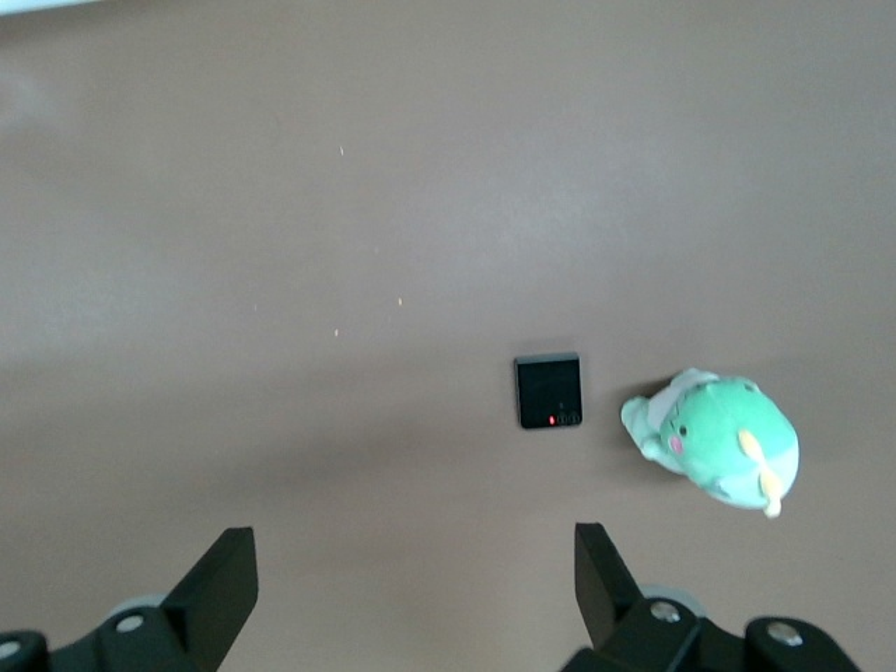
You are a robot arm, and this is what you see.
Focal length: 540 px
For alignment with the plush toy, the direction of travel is right.
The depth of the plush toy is 451 mm.
